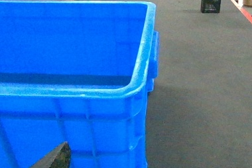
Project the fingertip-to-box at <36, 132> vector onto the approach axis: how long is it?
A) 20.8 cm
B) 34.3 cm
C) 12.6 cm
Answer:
C
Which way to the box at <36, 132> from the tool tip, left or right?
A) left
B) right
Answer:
A
